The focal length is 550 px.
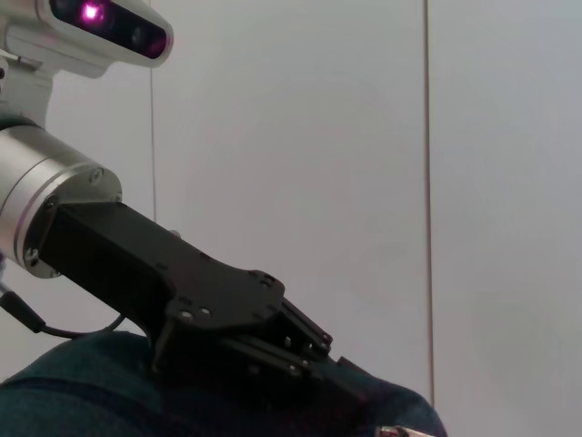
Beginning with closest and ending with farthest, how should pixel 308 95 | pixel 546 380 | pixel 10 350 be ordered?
1. pixel 546 380
2. pixel 308 95
3. pixel 10 350

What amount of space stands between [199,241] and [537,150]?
1.265 ft

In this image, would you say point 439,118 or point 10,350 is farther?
point 10,350

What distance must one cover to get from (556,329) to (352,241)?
188 millimetres

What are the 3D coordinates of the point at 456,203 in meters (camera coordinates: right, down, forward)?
(0.134, -0.015, 0.465)

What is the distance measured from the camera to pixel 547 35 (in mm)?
418

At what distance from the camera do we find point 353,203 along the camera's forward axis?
52.3 cm

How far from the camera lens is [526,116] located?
0.430 metres

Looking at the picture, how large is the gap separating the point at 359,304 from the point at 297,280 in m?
0.075

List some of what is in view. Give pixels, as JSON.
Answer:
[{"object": "bag", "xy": [82, 392]}]

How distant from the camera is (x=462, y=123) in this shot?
1.508 ft

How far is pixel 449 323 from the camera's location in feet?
1.547

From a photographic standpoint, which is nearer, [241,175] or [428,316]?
[428,316]

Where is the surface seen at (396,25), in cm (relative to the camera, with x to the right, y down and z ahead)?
(8.7, -17.2, 48.9)

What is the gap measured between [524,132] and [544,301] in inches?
5.18

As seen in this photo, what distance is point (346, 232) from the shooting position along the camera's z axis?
0.529 meters

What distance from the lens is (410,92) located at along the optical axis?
0.484m

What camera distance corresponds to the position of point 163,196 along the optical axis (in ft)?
2.283
